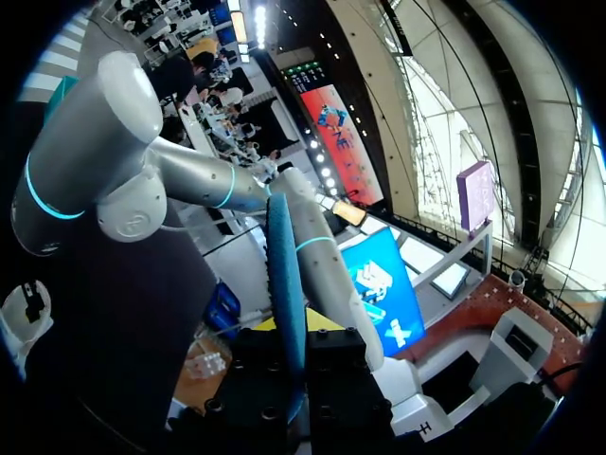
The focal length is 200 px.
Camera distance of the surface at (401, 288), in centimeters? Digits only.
132.0
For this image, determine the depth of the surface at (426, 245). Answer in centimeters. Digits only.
312.0
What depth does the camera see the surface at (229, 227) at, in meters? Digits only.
3.194
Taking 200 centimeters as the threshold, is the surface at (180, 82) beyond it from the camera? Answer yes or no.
no
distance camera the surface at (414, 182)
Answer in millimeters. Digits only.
5440
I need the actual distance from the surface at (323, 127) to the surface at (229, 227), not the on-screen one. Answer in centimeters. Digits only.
470.8
